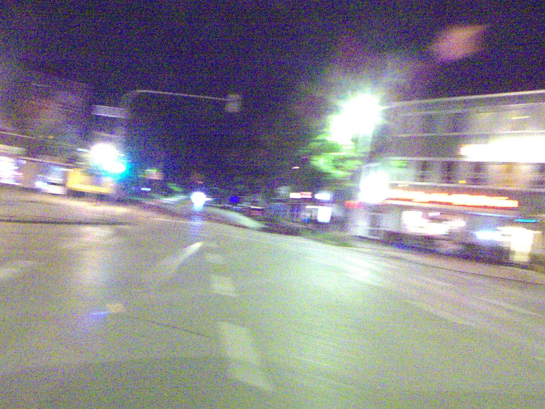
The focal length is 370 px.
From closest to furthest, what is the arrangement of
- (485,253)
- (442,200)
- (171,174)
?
(485,253), (442,200), (171,174)

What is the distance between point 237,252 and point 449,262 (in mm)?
14796

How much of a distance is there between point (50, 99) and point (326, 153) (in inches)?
1015

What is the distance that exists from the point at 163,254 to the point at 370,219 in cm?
2719

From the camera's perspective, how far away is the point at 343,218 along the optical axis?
36.8 m

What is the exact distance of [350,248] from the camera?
22.4m

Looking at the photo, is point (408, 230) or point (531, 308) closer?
point (531, 308)

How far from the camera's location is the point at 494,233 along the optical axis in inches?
1010

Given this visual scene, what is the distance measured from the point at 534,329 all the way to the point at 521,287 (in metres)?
9.16

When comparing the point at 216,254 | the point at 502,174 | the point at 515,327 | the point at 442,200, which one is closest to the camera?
the point at 515,327

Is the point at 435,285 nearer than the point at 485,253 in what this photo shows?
Yes

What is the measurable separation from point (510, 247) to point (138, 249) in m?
24.9

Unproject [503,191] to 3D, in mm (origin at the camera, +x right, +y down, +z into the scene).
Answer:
(13968, -790, 23664)

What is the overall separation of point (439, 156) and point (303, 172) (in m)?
9.18

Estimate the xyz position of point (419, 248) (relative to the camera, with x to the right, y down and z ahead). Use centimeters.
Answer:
(1083, 311, 2825)

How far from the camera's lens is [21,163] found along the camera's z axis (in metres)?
31.9

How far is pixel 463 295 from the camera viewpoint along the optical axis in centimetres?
1116

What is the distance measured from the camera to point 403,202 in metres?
26.8

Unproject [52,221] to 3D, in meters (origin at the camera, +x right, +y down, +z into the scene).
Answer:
(-7.27, 0.53, 11.57)

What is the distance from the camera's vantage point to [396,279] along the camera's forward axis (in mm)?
12230

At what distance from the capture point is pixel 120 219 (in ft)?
58.5

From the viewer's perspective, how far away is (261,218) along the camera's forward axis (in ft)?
141

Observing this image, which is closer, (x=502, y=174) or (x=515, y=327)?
(x=515, y=327)
